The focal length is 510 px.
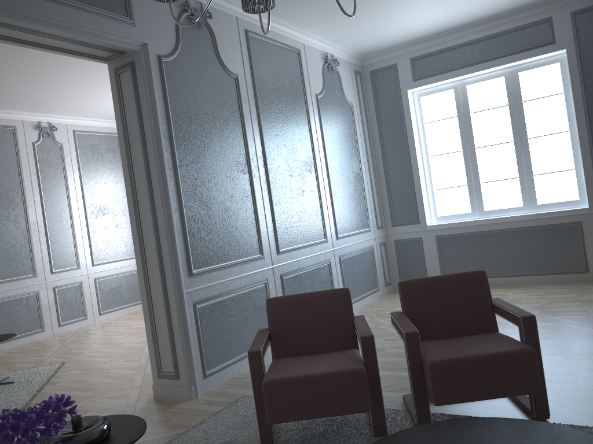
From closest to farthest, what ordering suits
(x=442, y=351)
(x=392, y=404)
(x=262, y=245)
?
(x=442, y=351)
(x=392, y=404)
(x=262, y=245)

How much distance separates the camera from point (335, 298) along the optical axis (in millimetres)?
2671

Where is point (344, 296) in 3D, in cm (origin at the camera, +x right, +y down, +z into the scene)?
(25, 43, 267)

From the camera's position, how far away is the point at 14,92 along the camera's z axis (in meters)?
5.43

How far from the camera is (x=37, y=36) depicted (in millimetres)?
2746

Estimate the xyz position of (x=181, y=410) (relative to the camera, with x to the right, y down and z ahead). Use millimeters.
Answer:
(-673, 1159, 3006)

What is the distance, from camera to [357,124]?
5742 millimetres

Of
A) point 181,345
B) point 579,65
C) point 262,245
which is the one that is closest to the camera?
point 181,345

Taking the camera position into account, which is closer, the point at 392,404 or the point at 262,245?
the point at 392,404

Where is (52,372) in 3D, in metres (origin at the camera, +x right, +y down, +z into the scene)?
(-2.07, 1.35, 4.36)

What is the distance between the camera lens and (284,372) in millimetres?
2252

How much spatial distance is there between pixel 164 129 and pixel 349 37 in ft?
8.83

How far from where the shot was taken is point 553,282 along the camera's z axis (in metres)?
5.14

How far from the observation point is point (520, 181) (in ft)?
17.7

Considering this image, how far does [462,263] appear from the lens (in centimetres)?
561

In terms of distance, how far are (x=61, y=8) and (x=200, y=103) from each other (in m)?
1.07

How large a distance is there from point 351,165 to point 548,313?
94.3 inches

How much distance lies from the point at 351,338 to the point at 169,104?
1867mm

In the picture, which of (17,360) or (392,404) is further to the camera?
(17,360)

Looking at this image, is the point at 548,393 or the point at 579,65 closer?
the point at 548,393

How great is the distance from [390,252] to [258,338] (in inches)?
148

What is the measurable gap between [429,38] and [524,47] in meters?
0.97

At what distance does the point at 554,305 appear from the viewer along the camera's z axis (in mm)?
4218
